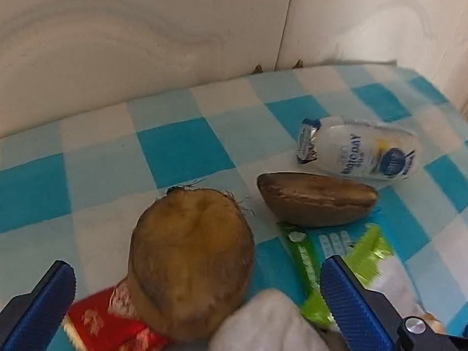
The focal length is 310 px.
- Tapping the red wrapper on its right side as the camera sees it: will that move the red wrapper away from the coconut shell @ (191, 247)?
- yes
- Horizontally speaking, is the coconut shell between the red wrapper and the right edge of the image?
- yes
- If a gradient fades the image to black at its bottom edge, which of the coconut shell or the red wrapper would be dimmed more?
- the red wrapper
